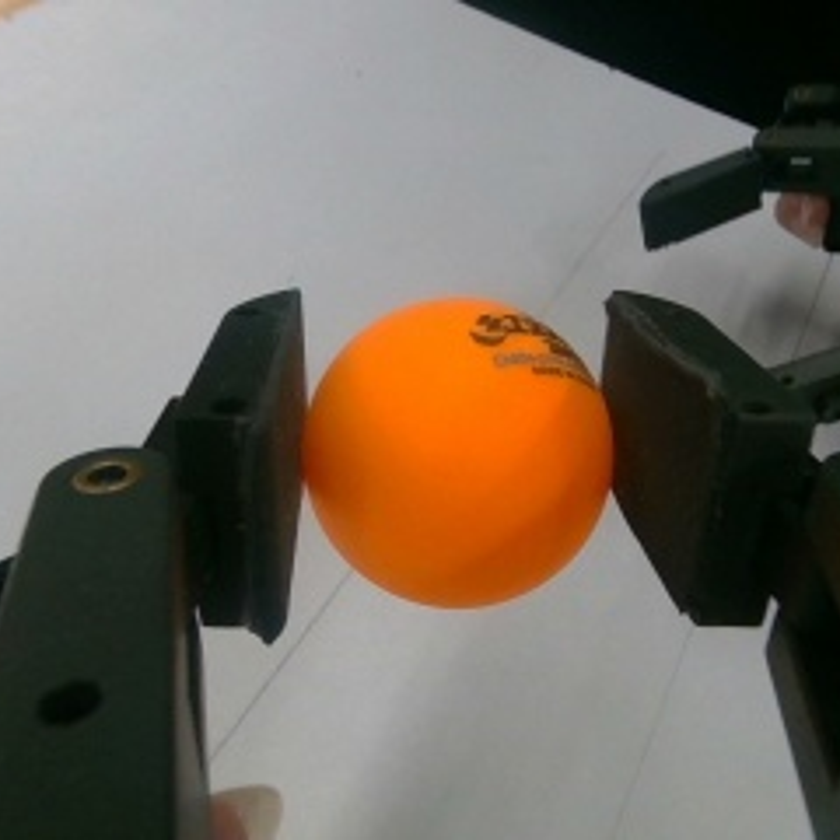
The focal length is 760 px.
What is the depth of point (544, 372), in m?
0.080
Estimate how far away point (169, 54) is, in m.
0.376
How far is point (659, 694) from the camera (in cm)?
21.0
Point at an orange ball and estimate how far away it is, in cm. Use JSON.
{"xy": [460, 428], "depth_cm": 7.7}
